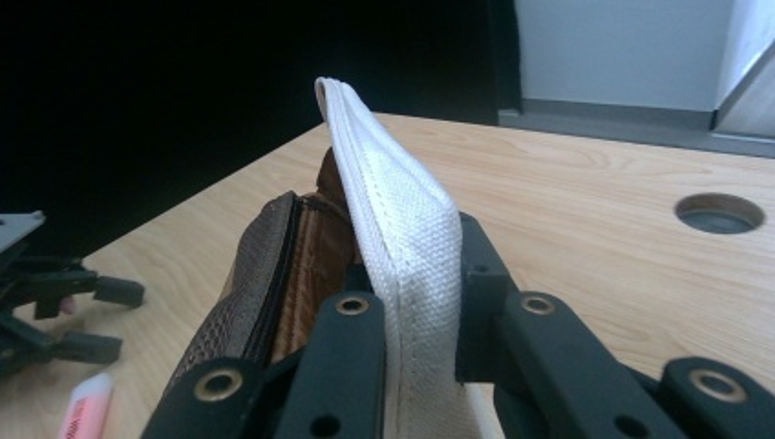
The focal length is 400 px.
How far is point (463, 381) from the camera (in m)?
0.083
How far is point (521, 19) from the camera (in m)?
1.676
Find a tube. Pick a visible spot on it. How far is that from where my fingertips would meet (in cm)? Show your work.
Where the fingertips would meet: pixel (418, 242), depth ≈ 11.2 cm
Tube: pixel (86, 403), depth ≈ 27.6 cm
Ahead = object depth − fingertip depth = 27.6 − 11.2 = 16.4 cm
Right of the fingertips ≈ -21.9 cm
Down from the fingertips ≈ 12.3 cm
Straight-line distance = √(ahead² + right² + down²) = √(16.4² + (-21.9)² + 12.3²) = 30.0 cm
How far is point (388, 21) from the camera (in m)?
1.214
